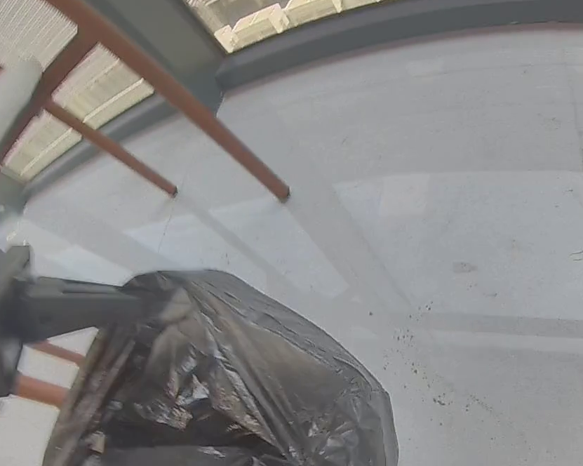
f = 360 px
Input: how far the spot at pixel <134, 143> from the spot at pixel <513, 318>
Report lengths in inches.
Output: roughly 47.3 in
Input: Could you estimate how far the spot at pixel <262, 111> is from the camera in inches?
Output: roughly 34.4 in
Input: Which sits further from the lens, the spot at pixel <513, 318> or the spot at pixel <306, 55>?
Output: the spot at pixel <306, 55>
